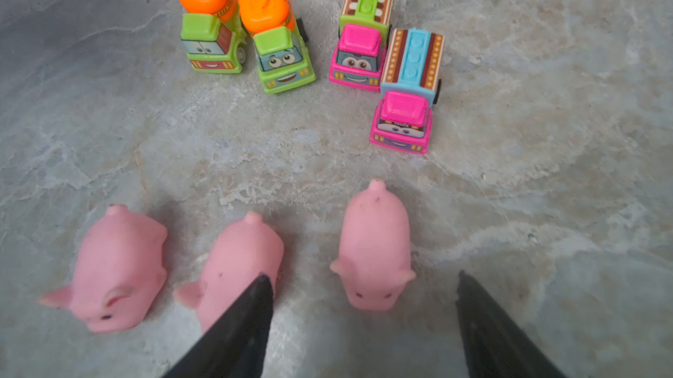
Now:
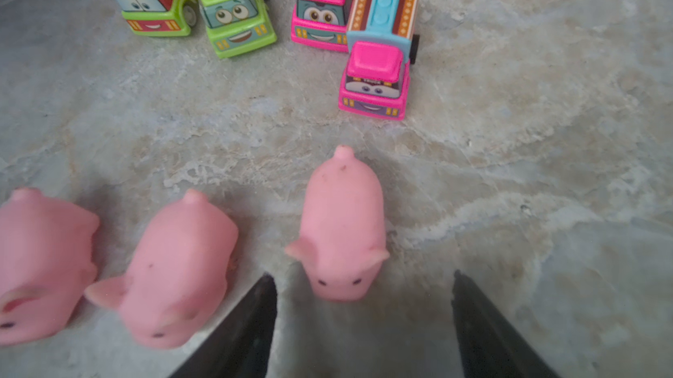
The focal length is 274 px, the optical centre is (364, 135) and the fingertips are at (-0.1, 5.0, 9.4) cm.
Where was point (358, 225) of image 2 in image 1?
[389, 249]
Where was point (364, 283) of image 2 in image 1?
[393, 297]
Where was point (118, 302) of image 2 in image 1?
[196, 303]
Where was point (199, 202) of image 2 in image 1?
[257, 223]
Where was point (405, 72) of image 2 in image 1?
[429, 115]
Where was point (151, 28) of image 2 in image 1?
[209, 66]
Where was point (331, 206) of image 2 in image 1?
[367, 231]
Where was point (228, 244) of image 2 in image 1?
[278, 258]
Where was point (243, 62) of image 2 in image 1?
[286, 97]
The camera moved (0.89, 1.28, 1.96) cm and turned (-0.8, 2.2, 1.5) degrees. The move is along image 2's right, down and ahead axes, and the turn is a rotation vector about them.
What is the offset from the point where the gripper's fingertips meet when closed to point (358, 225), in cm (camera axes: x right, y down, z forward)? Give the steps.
Same point in image 1: (389, 249)
Lens distortion: small
With the camera's turn undone = (389, 249) rotated by (0.8, -2.2, -1.5) degrees = (381, 244)
Shift in x = 381 - 358 = 23 px
Pixels from centre = 381 - 364 = 17 px
Depth = (focal length · move right - pixels from centre · move ahead) / shift = (274 · 0.89 - 17 · 1.96) / 23 = (243.86 - 33.32) / 23 = 210.54 / 23 = 9.2 cm
Right of the camera ≈ -0.2 cm
Down from the camera ≈ 2.8 cm
From the fingertips = (right, down, depth) - fingertips = (-0.2, 2.8, 9.2) - (-0.1, 5.0, 9.4) = (-0.1, -2.2, -0.2) cm
Would the fingertips close on that exact spot? no
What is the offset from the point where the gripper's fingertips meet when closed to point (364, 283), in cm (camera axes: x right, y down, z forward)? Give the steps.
Same point in image 1: (393, 297)
Lens distortion: small
With the camera's turn undone = (393, 297) rotated by (0.8, -2.2, -1.5) degrees = (386, 291)
Shift in x = 386 - 364 = 22 px
Pixels from centre = 386 - 364 = 22 px
Depth = (focal length · move right - pixels from centre · move ahead) / shift = (274 · 0.89 - 22 · 1.96) / 22 = (243.86 - 43.12) / 22 = 200.74 / 22 = 9.1 cm
Right of the camera ≈ 0.0 cm
Down from the camera ≈ 4.7 cm
From the fingertips = (right, down, depth) - fingertips = (0.0, 4.7, 9.1) - (-0.1, 5.0, 9.4) = (0.1, -0.3, -0.3) cm
Would the fingertips close on that exact spot? yes
